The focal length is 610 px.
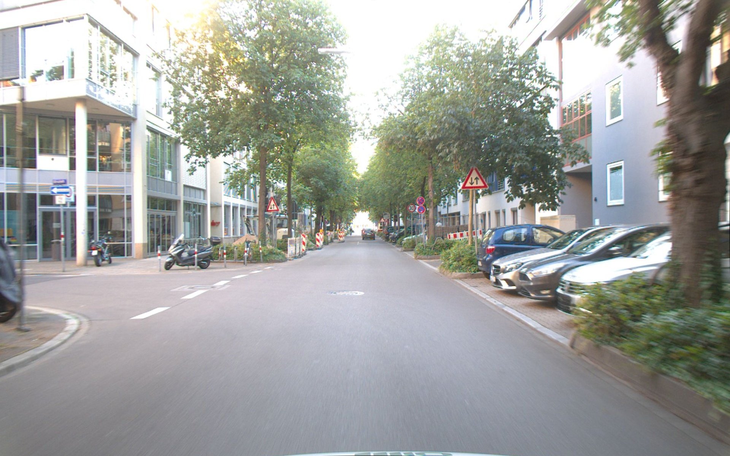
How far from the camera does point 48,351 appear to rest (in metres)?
7.81

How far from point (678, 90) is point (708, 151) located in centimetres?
73

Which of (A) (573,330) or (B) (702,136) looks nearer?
(B) (702,136)

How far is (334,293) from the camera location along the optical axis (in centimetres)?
1394

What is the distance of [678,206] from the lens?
6.61m

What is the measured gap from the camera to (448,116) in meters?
17.2

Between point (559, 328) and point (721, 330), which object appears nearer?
point (721, 330)

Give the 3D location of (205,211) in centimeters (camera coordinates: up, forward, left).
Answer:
(85, 4285, 1153)

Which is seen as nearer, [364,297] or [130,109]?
[364,297]

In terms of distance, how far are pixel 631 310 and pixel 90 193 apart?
2714 centimetres

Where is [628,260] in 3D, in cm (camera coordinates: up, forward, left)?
(-52, 935, -393)

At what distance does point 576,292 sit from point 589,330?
0.58 meters

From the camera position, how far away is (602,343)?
7.12 m

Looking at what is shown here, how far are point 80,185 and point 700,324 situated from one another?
25.0 metres

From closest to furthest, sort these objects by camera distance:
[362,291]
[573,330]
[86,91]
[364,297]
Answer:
[573,330]
[364,297]
[362,291]
[86,91]

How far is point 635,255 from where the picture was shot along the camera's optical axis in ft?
32.1

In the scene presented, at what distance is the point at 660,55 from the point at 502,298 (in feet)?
24.3

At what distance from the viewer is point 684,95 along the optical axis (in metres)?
6.53

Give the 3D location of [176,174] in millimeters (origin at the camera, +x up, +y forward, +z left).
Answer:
(2850, 36577, 11600)

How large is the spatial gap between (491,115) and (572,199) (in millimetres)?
11437

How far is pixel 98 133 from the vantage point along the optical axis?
29119 millimetres

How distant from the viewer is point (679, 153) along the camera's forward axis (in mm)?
6544

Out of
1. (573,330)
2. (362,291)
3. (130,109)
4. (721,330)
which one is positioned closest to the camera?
(721,330)
